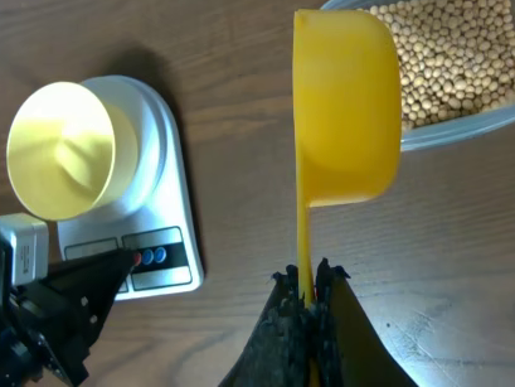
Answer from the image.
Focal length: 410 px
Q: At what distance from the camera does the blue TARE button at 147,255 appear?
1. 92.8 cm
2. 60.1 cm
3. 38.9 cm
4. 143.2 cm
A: 3.
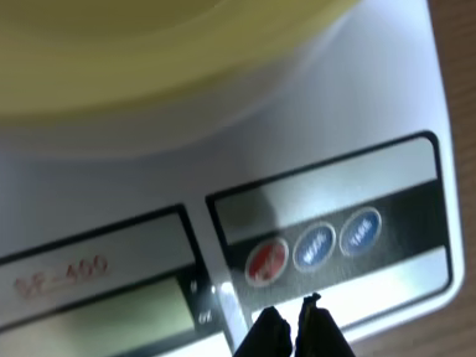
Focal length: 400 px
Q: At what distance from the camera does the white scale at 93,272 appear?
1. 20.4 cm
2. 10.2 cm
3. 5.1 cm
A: 2.
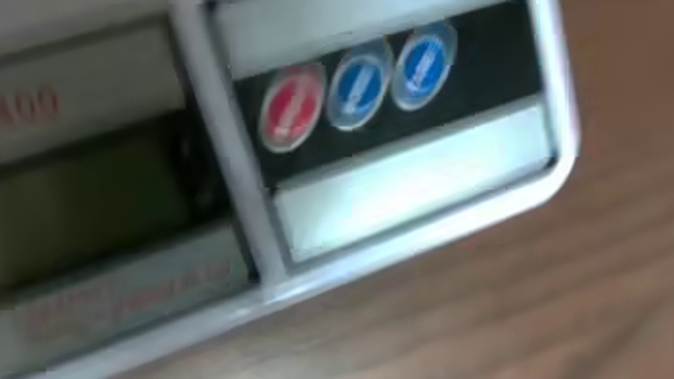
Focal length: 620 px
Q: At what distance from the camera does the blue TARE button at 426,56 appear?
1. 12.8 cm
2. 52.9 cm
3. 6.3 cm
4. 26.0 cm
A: 1.
